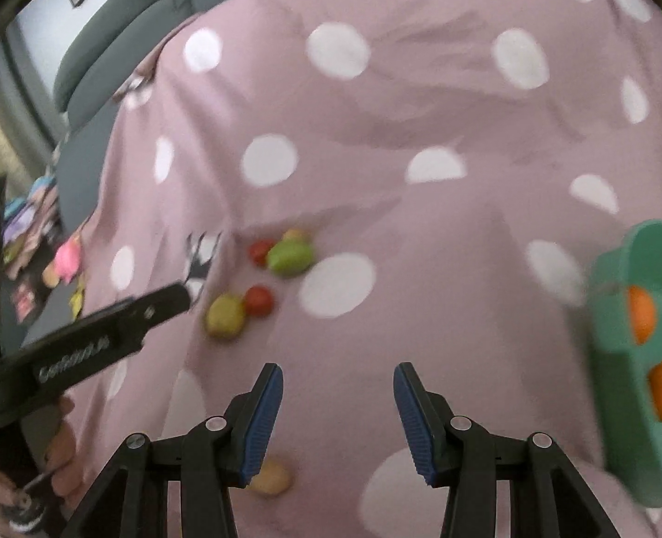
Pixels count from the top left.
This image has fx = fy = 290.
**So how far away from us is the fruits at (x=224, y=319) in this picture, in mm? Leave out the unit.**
228

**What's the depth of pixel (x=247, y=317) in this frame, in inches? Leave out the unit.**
10.0

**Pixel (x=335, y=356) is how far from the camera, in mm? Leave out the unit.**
202

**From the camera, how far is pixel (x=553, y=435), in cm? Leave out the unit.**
10.1

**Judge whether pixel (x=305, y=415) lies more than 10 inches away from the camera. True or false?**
false

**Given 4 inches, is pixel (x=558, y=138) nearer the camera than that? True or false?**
false

